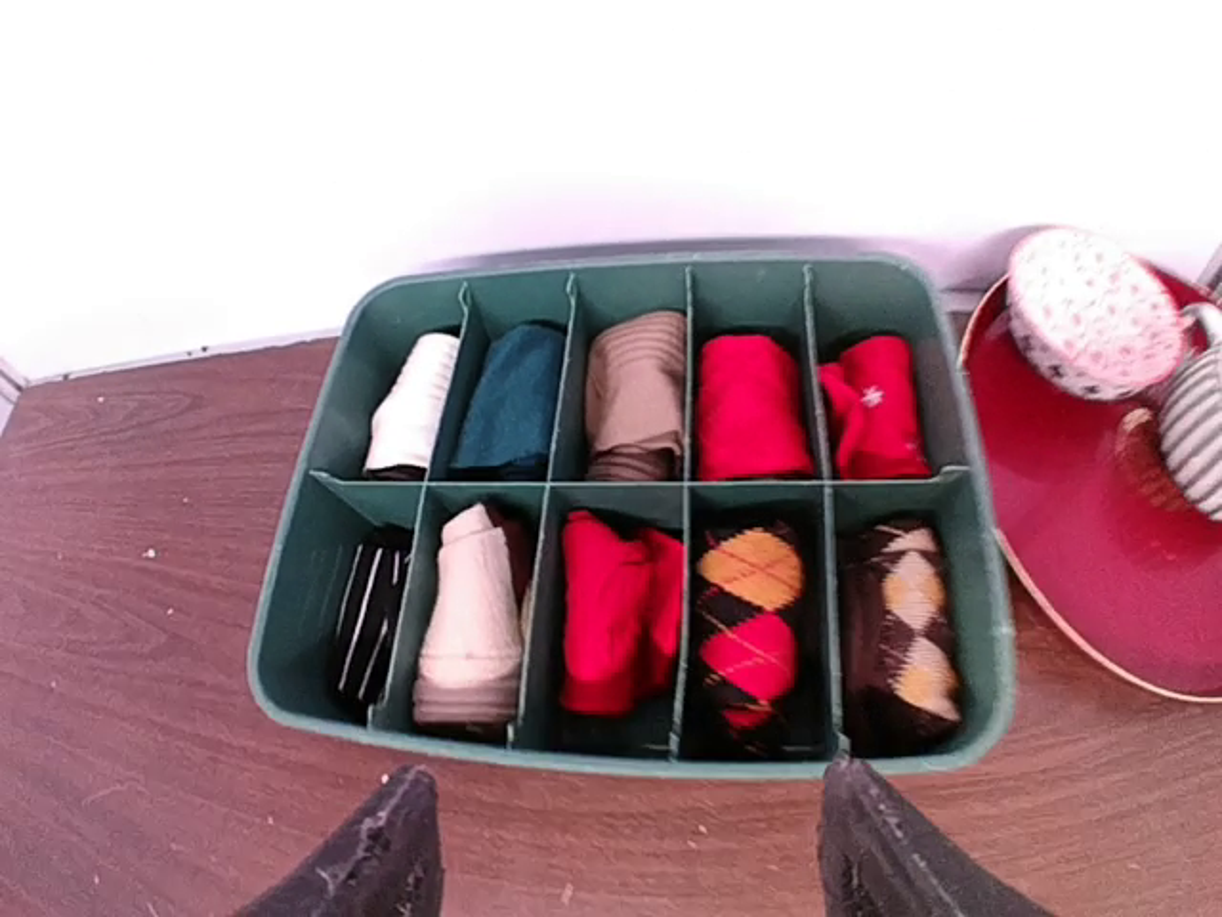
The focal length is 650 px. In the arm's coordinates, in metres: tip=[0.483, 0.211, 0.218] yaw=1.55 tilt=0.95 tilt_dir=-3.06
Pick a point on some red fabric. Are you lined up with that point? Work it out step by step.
Red fabric: at (749, 400)
Spot straight below the gripper: (694, 800)
Error right in the image ≈ 0.038 m
Error up in the image ≈ 0.173 m
Image right, in the arm's axes = (cos(yaw), sin(yaw)) = (cos(1.55), sin(1.55)) = (0.021, 1.000)
Image up, in the arm's axes = (-sin(yaw), cos(yaw)) = (-1.000, 0.021)
Move = error right × image right + error up × image up = 0.038 × (0.021, 1.000) + 0.173 × (-1.000, 0.021) = (-0.172, 0.042) m
Goal = tip + move = (0.483, 0.211) + (-0.172, 0.042) = (0.311, 0.253) m
Length of the move = √((-0.172)² + 0.042²) = 0.177 m
Lined up (within 0.02 m)? 0.177 ≥ 0.02, so no
